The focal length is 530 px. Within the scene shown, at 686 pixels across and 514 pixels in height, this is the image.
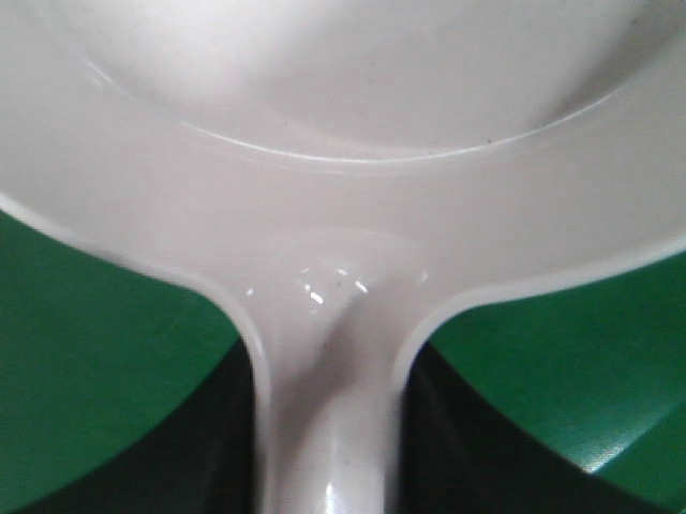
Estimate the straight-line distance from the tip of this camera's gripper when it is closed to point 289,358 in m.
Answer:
0.019

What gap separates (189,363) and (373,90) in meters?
0.165

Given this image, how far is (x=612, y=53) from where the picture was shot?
0.108 m

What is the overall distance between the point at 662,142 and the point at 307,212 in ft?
0.236

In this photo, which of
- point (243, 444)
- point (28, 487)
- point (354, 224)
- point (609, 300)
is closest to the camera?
point (243, 444)

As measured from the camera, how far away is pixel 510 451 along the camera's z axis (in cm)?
7.0

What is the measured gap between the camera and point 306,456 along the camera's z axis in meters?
0.071

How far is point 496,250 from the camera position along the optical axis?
0.111 metres

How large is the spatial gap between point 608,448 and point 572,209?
6.59 inches

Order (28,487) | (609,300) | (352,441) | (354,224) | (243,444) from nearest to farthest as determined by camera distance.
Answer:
(243,444) < (352,441) < (354,224) < (609,300) < (28,487)

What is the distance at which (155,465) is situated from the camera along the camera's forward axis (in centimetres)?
6.8

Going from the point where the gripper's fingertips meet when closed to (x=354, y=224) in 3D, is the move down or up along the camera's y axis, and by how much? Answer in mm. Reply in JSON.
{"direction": "up", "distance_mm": 32}

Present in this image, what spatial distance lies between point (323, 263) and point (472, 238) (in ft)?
0.106

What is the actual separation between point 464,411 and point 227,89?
0.083 meters

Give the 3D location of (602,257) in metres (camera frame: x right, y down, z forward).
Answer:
(0.059, 0.005, 0.114)

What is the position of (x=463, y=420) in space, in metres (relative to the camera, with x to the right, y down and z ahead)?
(0.020, 0.028, 0.078)

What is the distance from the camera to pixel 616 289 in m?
0.195

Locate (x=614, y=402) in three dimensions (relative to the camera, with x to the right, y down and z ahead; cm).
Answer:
(11.7, 6.9, 21.8)

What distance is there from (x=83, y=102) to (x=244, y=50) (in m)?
0.038

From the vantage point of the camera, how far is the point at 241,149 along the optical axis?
0.504ft

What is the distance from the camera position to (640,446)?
220 millimetres

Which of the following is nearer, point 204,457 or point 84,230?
point 204,457

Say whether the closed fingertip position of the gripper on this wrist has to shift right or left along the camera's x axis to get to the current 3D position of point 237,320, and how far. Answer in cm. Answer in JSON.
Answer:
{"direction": "left", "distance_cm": 1.8}

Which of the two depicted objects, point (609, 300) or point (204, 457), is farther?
point (609, 300)

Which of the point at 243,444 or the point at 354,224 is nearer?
the point at 243,444

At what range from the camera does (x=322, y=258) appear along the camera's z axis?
0.115 meters

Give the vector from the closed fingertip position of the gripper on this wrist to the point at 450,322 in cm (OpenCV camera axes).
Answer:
(4.8, 0.5, 8.8)
